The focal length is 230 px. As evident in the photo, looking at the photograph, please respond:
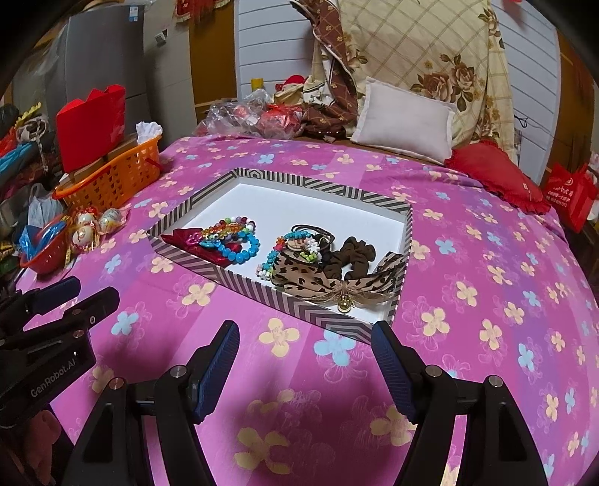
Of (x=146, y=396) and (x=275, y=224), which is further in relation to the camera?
(x=275, y=224)

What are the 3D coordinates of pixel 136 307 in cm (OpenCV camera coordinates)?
(-20.3, 5.1, 22.8)

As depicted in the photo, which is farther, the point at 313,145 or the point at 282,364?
the point at 313,145

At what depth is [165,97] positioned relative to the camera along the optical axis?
3.513ft

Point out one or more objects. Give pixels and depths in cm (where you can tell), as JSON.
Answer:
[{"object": "beaded strand", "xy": [279, 248]}, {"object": "pink flowered bedspread", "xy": [468, 300], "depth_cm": 23.3}]

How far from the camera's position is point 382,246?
11.78 inches

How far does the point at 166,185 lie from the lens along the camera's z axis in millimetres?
469

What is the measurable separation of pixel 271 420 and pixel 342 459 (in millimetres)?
66

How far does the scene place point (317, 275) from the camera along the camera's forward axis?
222 mm

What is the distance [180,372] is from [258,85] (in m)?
1.285

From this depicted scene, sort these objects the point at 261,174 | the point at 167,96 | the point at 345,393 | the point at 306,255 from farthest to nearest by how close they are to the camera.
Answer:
the point at 167,96 > the point at 261,174 > the point at 306,255 > the point at 345,393

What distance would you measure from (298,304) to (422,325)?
5.27 inches

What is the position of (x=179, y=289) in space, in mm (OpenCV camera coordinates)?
(-146, 28, 250)

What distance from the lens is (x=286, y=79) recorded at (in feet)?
2.888

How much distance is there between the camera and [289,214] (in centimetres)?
35.1

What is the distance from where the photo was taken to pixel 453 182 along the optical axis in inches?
18.84

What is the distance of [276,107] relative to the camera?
810 millimetres

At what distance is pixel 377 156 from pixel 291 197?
0.333 metres
